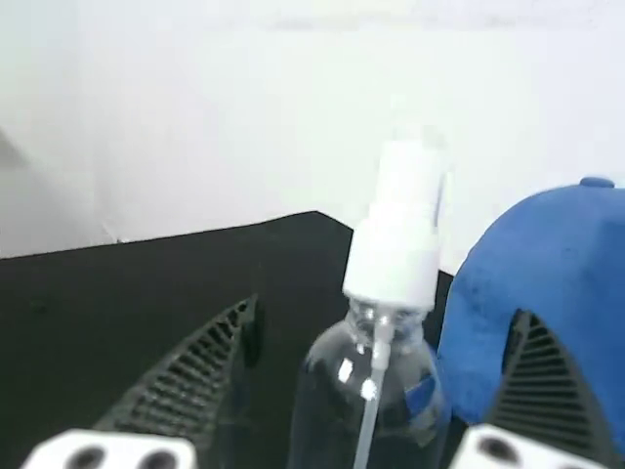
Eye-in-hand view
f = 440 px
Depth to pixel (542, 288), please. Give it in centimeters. I'd estimate 21.4 cm.
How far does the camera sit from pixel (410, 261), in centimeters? Around 11.3 cm.
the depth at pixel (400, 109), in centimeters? It's roughly 49.9 cm from the lens.
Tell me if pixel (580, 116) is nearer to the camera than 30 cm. Nope.
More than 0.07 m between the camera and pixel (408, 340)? Yep.
